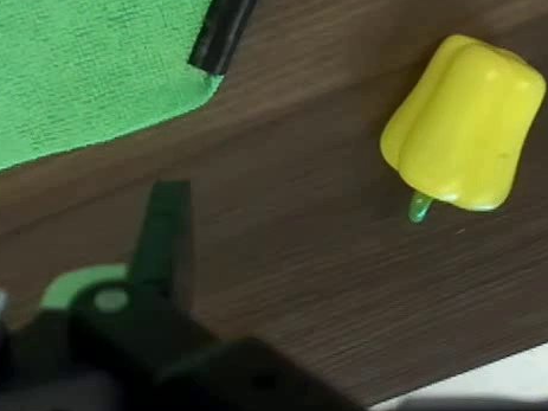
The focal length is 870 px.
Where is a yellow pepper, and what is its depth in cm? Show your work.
Position in the image: (456, 130)
Edge pixels: (430, 205), (488, 45)
Apparent span = √((488 - 430)² + (205 - 45)²) = 170 px
Actual span ≈ 5.9 cm
Distance = focal length × actual span / apparent span = 870 × 5.9 / 170 = 30.2 cm
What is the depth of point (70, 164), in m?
0.328
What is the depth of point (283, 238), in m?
0.359
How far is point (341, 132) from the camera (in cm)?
34.1
